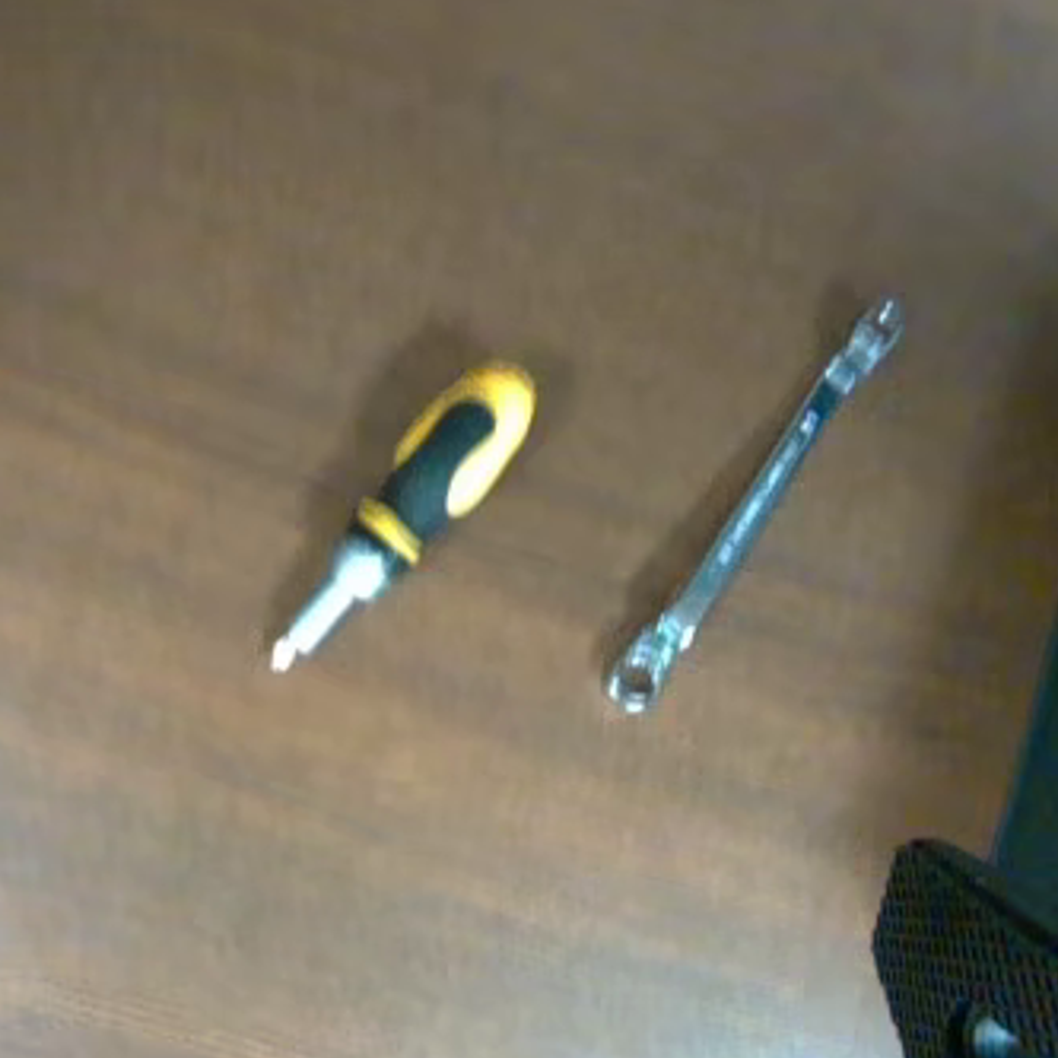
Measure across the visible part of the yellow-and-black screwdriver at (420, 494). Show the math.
Actual size ≈ 12.4 cm
Edges: (278, 672), (520, 369)
Size in pixels = √((520 - 278)² + (672 - 369)²) = 388 px
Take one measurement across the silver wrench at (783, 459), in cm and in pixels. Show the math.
Actual size ≈ 17.2 cm
Edges: (620, 703), (891, 300)
Size in pixels = √((891 - 620)² + (703 - 300)²) = 486 px
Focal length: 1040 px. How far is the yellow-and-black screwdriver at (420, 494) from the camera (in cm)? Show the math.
Distance = focal length · actual size / size in pixels = 1040 · 12.4 / 388 = 33.2 cm
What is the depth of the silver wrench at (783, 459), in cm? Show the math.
Distance = focal length · actual size / size in pixels = 1040 · 17.2 / 486 = 36.8 cm
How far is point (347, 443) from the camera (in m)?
0.35
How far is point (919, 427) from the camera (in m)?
0.37
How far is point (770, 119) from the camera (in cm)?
37.6
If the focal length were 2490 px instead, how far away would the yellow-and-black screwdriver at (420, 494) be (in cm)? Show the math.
Distance = focal length · actual size / size in pixels = 2490 · 12.4 / 388 = 79.6 cm
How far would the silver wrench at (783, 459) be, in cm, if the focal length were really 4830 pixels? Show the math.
Distance = focal length · actual size / size in pixels = 4830 · 17.2 / 486 = 170.9 cm
